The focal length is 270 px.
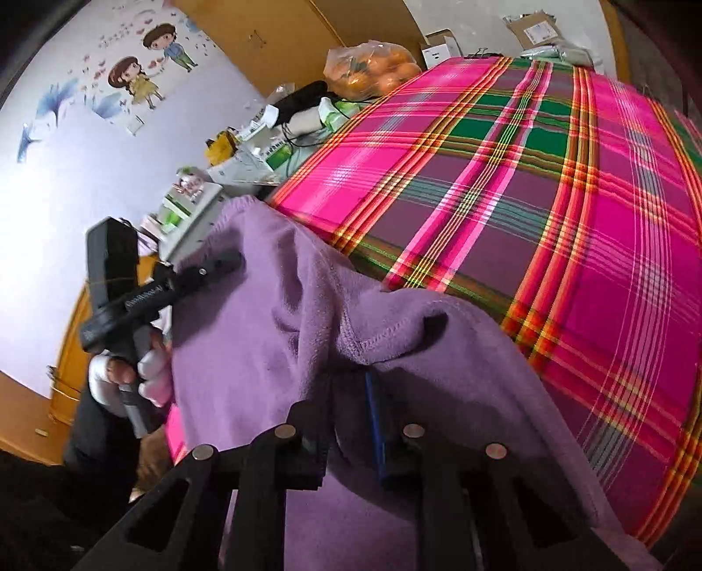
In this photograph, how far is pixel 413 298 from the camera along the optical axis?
0.125 meters

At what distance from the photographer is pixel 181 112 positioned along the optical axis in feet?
3.189

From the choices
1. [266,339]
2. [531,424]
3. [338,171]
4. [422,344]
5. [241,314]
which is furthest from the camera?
[338,171]

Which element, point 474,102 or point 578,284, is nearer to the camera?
point 578,284

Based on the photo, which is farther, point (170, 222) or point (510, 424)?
point (170, 222)

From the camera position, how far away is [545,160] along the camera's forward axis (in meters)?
0.141

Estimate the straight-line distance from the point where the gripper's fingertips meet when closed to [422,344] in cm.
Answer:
4.0

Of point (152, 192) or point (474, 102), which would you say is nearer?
point (474, 102)

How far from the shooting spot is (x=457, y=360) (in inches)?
4.32

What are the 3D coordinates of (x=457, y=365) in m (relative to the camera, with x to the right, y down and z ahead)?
(0.048, 0.025, 0.109)

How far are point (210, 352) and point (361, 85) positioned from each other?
31.72 inches

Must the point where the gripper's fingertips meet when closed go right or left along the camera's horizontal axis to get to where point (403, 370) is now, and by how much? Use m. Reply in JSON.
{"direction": "right", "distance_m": 0.024}

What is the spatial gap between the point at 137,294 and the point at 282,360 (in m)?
0.137

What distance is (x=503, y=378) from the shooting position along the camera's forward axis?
3.80 inches

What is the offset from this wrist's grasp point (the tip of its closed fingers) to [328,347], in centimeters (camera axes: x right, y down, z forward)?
(-1.1, -1.7, 0.3)

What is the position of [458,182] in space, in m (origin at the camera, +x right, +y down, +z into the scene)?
(0.082, -0.093, 0.172)

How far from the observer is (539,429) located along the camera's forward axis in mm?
82

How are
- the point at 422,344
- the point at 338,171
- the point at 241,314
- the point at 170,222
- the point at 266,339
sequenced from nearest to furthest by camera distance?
1. the point at 422,344
2. the point at 266,339
3. the point at 241,314
4. the point at 338,171
5. the point at 170,222

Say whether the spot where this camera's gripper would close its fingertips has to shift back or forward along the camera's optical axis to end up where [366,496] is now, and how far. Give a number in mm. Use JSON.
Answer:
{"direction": "back", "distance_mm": 27}

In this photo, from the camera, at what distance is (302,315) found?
0.146 m

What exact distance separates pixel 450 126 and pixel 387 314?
21.7 centimetres

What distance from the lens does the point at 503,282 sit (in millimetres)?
126

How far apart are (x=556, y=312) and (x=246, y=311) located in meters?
0.202

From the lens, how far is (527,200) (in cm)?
13.7

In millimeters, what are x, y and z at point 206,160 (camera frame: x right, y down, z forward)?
(-815, -848, 1227)

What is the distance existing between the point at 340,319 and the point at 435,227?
0.088 m

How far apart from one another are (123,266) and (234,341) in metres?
0.148
